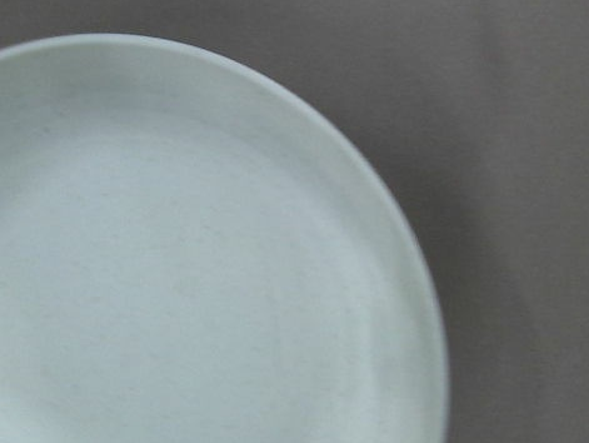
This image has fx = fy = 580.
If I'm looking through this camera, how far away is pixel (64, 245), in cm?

20.3 centimeters

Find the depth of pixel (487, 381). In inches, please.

7.6 inches

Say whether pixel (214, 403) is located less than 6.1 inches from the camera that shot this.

no

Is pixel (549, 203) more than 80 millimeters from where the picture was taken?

yes

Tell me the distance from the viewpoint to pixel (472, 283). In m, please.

0.193 meters

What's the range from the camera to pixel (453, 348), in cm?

19.4 centimeters

